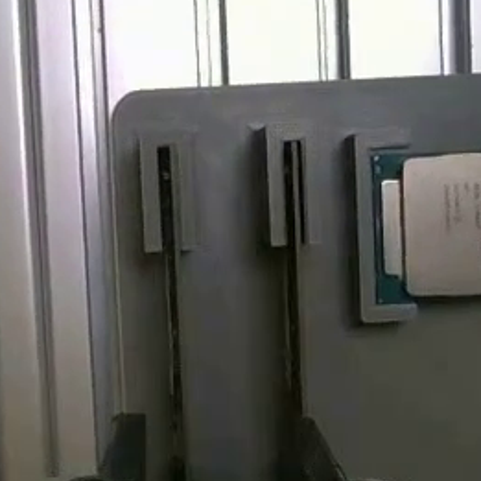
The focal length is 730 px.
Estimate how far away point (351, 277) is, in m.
0.230
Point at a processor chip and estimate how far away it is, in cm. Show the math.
Pixel: (467, 199)
Endpoints: (466, 153), (466, 293)
Size in the image = 293 - 153 = 140 px
Real size ~ 4.2 cm
Depth = focal length * real size / size in the image = 730 * 4.2 / 140 = 21.9 cm
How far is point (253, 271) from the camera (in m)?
0.231
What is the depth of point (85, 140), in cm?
23.9
